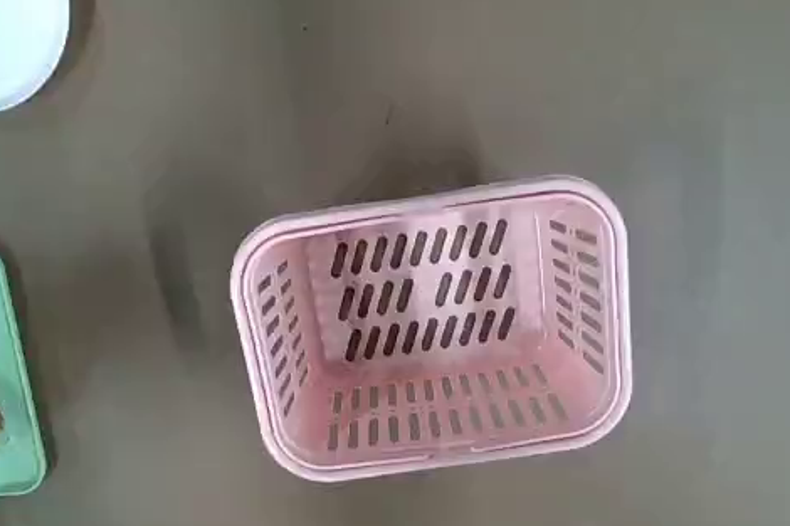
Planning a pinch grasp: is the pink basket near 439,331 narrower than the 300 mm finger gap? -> yes
